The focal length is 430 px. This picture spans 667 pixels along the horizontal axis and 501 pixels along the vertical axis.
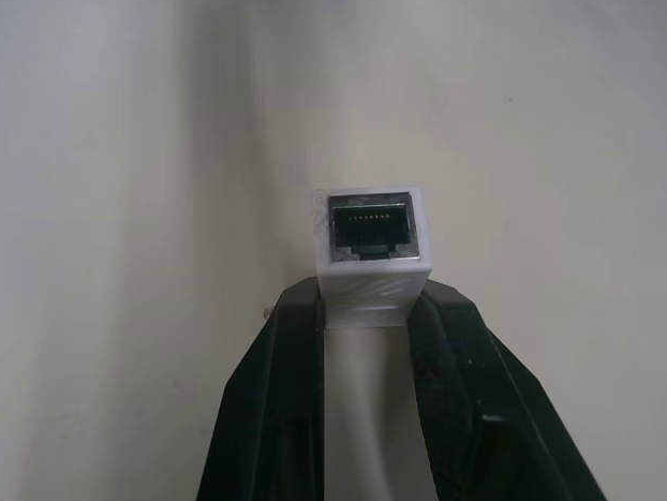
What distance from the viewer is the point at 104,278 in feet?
0.350

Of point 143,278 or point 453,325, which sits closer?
point 453,325

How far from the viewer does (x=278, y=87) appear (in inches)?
5.45

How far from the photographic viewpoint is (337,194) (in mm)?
81

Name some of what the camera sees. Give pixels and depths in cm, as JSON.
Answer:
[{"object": "white coupler", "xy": [372, 259], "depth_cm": 7.8}]

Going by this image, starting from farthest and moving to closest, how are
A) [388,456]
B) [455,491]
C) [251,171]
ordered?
[251,171]
[388,456]
[455,491]

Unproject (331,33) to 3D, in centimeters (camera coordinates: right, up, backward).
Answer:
(-0.1, 7.6, -14.9)

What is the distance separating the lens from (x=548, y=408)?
0.061m

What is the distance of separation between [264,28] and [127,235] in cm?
8.9

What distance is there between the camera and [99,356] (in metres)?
0.097

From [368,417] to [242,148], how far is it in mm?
84

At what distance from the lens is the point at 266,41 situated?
0.483 feet

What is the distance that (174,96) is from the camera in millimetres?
138

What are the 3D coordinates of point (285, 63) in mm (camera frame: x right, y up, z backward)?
(-16, 63, -142)

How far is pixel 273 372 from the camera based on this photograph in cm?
6.6

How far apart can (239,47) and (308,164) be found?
0.183ft

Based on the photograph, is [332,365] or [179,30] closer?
[332,365]

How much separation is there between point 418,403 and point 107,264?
0.274ft
